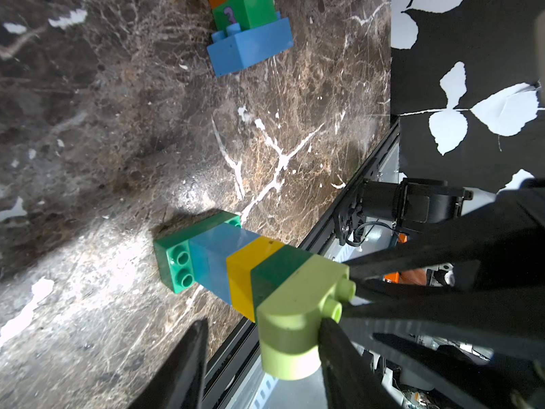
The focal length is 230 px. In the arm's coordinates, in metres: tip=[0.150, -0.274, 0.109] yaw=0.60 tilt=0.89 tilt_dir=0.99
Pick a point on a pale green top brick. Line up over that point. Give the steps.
Pale green top brick: at (292, 318)
Going straight down, the gripper lands at: (260, 328)
Gap right in the image ≈ 0.003 m
Gap up in the image ≈ 0.009 m
Image right, in the arm's axes = (cos(yaw), sin(yaw)) = (cos(0.60), sin(0.60)) = (0.825, 0.565)
Image up, in the arm's axes = (-sin(yaw), cos(yaw)) = (-0.565, 0.825)
Move = gap right × image right + gap up × image up = 0.003 × (0.825, 0.565) + 0.009 × (-0.565, 0.825) = (-0.003, 0.009) m
Target = tip + move = (0.150, -0.274) + (-0.003, 0.009) = (0.147, -0.265) m
Length of the move = √((-0.003)² + 0.009²) = 0.009 m
Lined up before moving (within 0.02 m)? 0.009 < 0.02, so yes
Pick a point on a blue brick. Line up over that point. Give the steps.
Blue brick: at (250, 46)
Going straight down, the gripper lands at: (260, 328)
Gap right in the image ≈ 0.059 m, after correcting for the viewing angle (in raw pixels, the point is left of the landing spot)
Gap up in the image ≈ 0.135 m
Image right, in the arm's axes = (cos(yaw), sin(yaw)) = (cos(0.60), sin(0.60)) = (0.825, 0.565)
Image up, in the arm's axes = (-sin(yaw), cos(yaw)) = (-0.565, 0.825)
Move = gap right × image right + gap up × image up = 0.059 × (0.825, 0.565) + 0.135 × (-0.565, 0.825) = (-0.028, 0.145) m
Target = tip + move = (0.150, -0.274) + (-0.028, 0.145) = (0.122, -0.129) m
Length of the move = √((-0.028)² + 0.145²) = 0.148 m
Lined up before moving (within 0.02 m)? 0.148 ≥ 0.02, so no
